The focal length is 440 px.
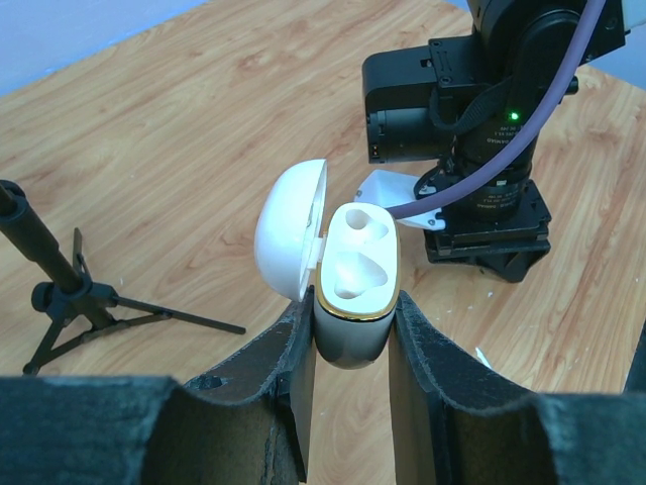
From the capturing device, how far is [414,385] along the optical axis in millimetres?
89

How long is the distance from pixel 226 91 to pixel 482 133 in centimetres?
37.6

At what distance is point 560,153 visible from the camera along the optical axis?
526mm

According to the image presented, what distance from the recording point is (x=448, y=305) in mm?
397

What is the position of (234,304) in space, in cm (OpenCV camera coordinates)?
(-7.6, 5.5, 38.9)

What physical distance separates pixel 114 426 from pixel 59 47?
64.6 centimetres

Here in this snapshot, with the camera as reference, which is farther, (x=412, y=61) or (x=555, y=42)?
(x=412, y=61)

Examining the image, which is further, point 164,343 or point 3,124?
point 3,124

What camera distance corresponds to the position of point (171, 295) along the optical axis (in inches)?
15.41

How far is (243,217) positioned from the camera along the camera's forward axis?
1.458 feet

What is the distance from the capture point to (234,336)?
1.221 ft

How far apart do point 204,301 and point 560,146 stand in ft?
1.530

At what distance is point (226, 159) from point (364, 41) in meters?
0.305

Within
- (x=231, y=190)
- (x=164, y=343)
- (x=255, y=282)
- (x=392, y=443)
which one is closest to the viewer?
(x=392, y=443)

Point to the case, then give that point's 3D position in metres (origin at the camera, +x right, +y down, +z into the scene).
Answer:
(355, 338), at (0.009, 0.025, 0.113)

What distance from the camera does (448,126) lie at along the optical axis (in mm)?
266

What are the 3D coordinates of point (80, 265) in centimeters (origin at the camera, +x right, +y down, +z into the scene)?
(-19.4, 1.8, 36.6)

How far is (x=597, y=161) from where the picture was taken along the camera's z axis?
0.522m
